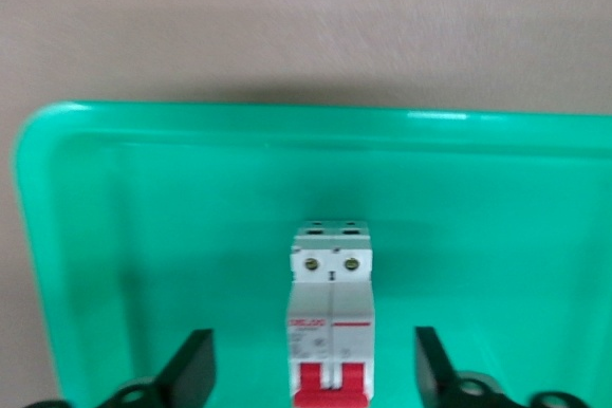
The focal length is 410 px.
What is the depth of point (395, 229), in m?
0.221
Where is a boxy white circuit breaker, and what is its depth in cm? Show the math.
Pixel: (331, 326)
Edges: (288, 317), (374, 317)
Apparent span = 374 − 288 = 86 px
Real span ≈ 3.5 cm
Distance from the camera = focal length × real span / apparent span = 410 × 3.5 / 86 = 16.7 cm
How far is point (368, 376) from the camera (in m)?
0.171
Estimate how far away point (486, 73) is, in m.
0.197
